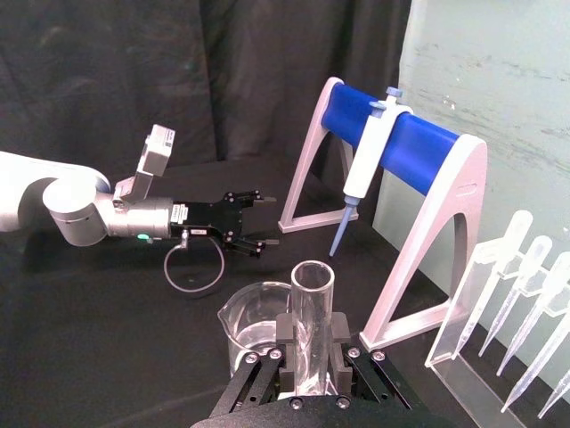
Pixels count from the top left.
### the depth at point (472, 207)? Roughly is fine. Spell it out.
Thirty-seven centimetres

### Of point (455, 145) and point (51, 94), which one is farther from the camera?
Point (51, 94)

### Check whether the distance from the camera to point (121, 388) is below 20 centimetres.
No

### What is the distance between the camera and point (533, 374)? Roughly is fine. Spell it out.
Thirty-three centimetres

